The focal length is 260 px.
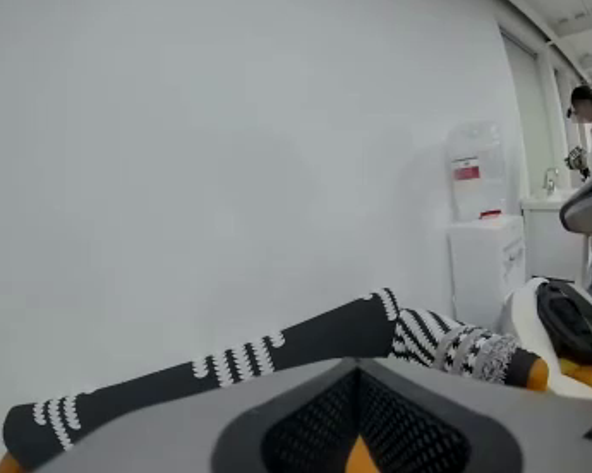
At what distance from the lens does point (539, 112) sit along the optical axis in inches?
81.11

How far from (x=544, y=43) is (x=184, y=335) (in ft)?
14.802

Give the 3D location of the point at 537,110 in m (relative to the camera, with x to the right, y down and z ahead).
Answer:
(2.785, -1.520, 2.029)

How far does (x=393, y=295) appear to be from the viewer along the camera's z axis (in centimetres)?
98.4

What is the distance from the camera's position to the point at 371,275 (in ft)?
3.247

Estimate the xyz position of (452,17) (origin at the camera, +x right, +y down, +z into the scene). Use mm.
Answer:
(943, -1429, 1149)

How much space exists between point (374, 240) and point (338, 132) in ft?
1.456

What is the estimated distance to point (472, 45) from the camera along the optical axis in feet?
4.017

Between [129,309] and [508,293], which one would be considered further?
[508,293]

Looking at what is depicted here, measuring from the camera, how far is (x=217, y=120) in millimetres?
762

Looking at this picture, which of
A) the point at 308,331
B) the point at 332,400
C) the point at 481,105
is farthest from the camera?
the point at 481,105

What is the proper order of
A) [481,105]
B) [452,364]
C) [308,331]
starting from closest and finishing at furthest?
[452,364], [308,331], [481,105]

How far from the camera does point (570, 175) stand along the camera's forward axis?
6.857 feet

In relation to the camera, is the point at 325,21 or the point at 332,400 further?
the point at 325,21

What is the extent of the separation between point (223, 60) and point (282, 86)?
0.214 metres

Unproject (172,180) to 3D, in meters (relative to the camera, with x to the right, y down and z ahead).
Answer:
(-0.365, -0.161, 0.730)

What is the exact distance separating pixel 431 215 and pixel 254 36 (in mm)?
1050

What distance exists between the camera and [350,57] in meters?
0.909

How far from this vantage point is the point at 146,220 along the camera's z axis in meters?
0.710

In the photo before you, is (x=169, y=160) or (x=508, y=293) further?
(x=508, y=293)

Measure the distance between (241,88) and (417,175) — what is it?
0.813 metres

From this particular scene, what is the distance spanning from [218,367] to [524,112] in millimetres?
3274

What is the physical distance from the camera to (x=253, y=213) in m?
0.818
